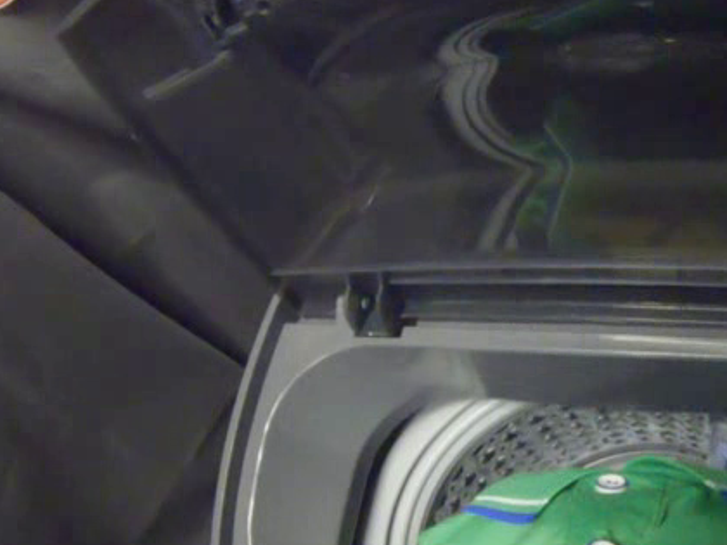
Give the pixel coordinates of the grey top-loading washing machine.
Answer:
[303, 442]

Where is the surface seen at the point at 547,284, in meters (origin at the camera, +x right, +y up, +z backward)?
(0.070, -0.005, -0.205)

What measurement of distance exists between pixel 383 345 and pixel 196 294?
781mm

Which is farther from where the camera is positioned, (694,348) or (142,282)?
(142,282)

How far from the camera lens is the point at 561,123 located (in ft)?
0.497

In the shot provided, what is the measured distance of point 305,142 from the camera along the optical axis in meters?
0.203

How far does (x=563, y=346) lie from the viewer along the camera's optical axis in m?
0.191

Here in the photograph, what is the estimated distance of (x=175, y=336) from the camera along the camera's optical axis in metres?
0.970

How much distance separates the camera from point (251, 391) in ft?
0.889

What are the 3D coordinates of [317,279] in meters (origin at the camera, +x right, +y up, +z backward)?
(-0.023, -0.003, -0.269)

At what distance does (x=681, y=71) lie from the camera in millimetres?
120

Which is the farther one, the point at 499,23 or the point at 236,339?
the point at 236,339

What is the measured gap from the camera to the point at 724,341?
0.514 ft

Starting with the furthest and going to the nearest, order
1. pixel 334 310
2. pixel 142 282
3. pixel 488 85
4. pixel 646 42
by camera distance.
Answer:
pixel 142 282
pixel 334 310
pixel 488 85
pixel 646 42

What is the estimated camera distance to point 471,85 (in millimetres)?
155

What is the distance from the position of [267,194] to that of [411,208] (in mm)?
68

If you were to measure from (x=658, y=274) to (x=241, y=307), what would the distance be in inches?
34.95

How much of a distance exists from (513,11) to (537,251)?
4.08 inches
